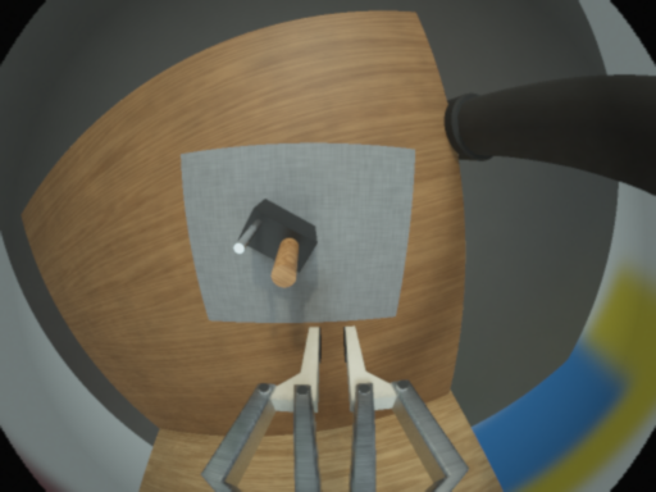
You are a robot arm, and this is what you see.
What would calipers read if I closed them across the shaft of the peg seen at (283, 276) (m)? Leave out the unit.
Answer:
0.017
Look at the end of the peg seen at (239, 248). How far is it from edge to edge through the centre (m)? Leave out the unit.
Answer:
0.007
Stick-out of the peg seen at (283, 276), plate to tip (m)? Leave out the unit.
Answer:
0.058
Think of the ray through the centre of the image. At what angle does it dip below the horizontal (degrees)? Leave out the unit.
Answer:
69
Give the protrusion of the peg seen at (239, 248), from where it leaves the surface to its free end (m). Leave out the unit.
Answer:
0.063
